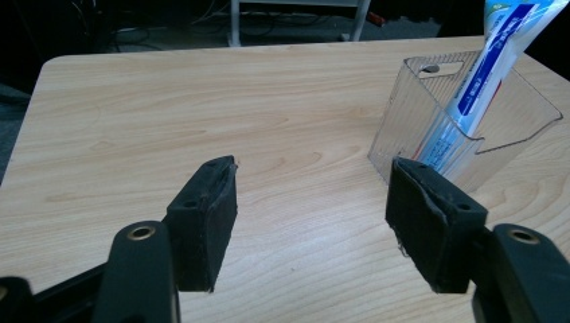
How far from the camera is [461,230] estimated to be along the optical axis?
0.068 m

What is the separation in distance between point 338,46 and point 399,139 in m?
0.279

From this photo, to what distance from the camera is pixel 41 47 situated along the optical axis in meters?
1.152

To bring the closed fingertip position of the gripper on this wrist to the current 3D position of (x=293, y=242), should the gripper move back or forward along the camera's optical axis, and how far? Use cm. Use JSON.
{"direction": "forward", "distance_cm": 13.8}

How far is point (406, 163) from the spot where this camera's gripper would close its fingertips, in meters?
0.035

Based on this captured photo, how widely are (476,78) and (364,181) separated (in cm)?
13.4

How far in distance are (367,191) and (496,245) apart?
0.239m

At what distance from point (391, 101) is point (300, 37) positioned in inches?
65.97

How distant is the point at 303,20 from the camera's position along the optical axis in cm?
192.7

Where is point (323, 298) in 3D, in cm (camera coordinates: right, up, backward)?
(3.1, -10.6, -22.4)

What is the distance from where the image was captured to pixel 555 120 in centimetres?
23.2

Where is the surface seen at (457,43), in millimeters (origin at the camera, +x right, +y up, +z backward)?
(334, 225, -555)

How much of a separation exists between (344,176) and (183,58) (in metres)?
0.283

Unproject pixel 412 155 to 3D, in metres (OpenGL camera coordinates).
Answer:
(0.114, 0.005, -0.259)

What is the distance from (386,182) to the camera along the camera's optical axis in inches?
11.97

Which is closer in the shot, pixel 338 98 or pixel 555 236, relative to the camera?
pixel 555 236

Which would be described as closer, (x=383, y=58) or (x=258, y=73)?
(x=258, y=73)

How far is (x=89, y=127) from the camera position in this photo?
0.308 metres

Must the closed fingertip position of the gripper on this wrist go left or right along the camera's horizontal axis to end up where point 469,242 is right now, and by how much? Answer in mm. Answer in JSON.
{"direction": "right", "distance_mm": 34}

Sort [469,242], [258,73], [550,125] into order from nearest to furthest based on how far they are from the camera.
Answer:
[469,242] → [550,125] → [258,73]

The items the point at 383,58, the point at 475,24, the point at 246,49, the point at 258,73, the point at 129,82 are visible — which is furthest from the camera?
the point at 475,24

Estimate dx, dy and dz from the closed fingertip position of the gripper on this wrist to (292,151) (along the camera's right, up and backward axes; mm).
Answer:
(-1, 17, -208)

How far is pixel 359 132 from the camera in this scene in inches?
13.93

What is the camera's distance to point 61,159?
0.277m

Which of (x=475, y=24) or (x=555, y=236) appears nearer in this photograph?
(x=555, y=236)

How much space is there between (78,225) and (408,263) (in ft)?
0.915

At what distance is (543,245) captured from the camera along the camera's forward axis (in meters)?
0.060
